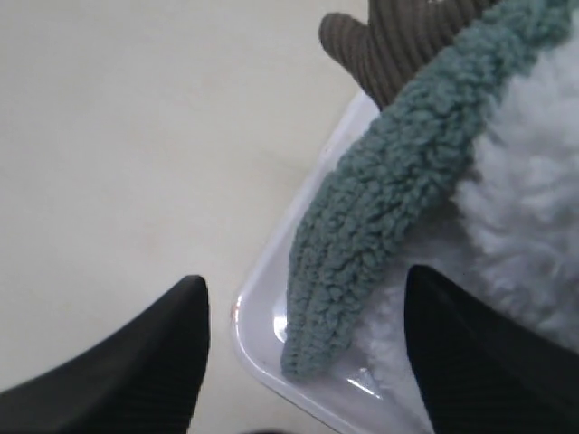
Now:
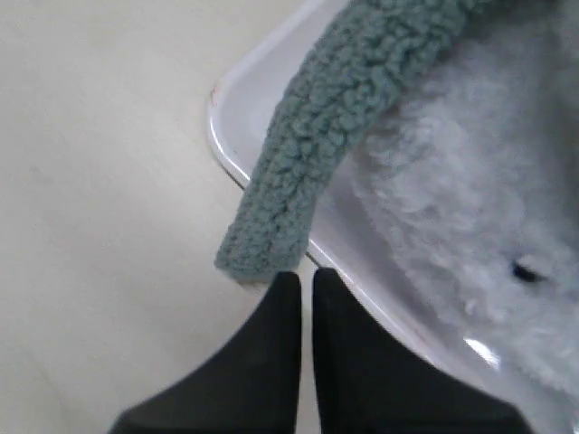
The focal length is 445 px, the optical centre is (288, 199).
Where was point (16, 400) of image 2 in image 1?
out of view
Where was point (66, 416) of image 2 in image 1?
out of view
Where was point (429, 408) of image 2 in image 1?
on the gripper
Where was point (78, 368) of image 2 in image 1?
out of view
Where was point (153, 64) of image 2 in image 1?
[193, 251]
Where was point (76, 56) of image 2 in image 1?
[131, 261]
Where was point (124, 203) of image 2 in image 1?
hidden
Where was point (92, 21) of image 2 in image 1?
[140, 229]
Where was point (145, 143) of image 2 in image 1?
hidden
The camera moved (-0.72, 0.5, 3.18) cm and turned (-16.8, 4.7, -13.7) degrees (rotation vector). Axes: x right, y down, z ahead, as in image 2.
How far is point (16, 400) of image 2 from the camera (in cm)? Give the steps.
In image 1: out of view, so can't triangulate
Depth by eye ≈ 18.6 cm
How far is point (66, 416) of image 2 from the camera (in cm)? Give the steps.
In image 1: out of view, so can't triangulate
Depth by eye ≈ 18.5 cm
